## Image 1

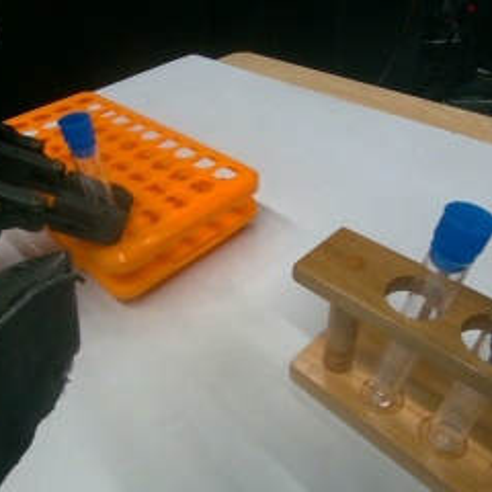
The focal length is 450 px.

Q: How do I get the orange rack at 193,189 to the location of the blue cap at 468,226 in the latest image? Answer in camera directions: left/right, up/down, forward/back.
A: right by 10.0 cm; down by 3.3 cm; back by 16.8 cm
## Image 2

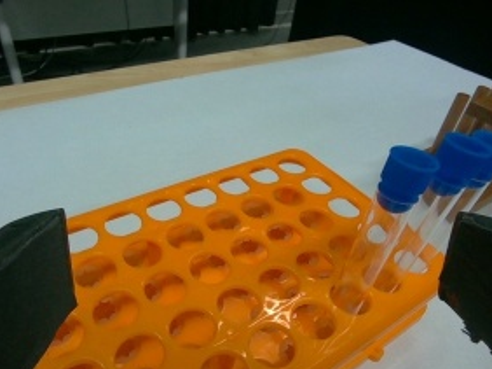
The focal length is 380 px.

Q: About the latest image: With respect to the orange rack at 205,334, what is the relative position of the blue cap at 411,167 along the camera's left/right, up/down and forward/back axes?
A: right by 6.8 cm; up by 6.4 cm; back by 2.9 cm
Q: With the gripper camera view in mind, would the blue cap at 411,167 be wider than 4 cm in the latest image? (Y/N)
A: N
